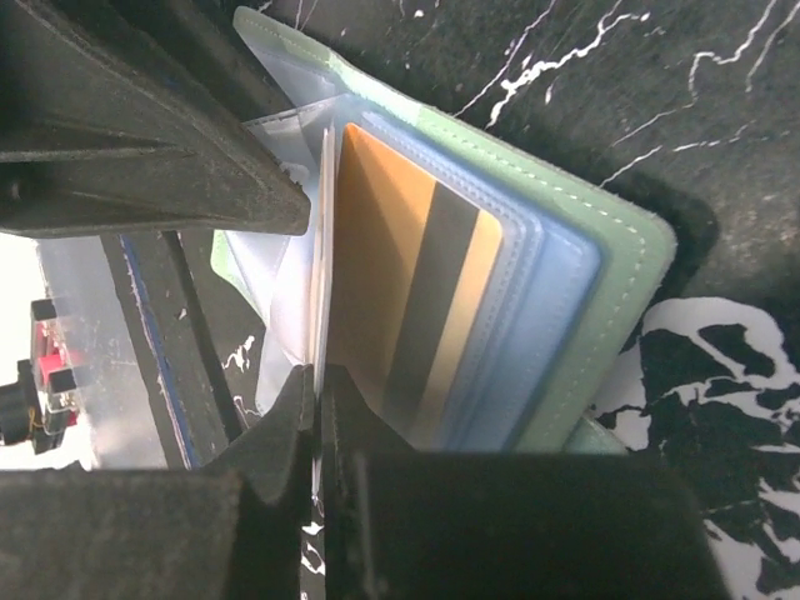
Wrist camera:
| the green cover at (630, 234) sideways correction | right: 5.0 centimetres |
